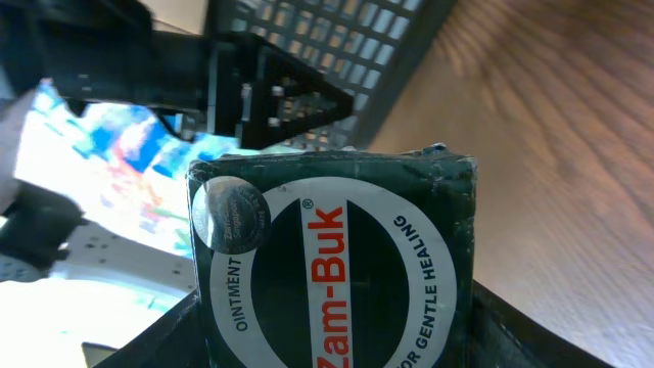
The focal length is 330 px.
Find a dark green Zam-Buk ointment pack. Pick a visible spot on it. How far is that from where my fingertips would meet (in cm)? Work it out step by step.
Where the fingertips would meet: pixel (323, 304), depth ≈ 9.5 cm
Dark green Zam-Buk ointment pack: pixel (332, 230), depth ≈ 6.8 cm
Ahead = object depth − fingertip depth = 6.8 − 9.5 = -2.7 cm
Right of the fingertips ≈ 0.2 cm
Down from the fingertips ≈ -2.5 cm
Distance = √(ahead² + right² + down²) = √((-2.7)² + 0.2² + (-2.5)²) = 3.7 cm
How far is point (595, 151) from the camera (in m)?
0.195
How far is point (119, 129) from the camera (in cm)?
101.6
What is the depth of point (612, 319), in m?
0.165
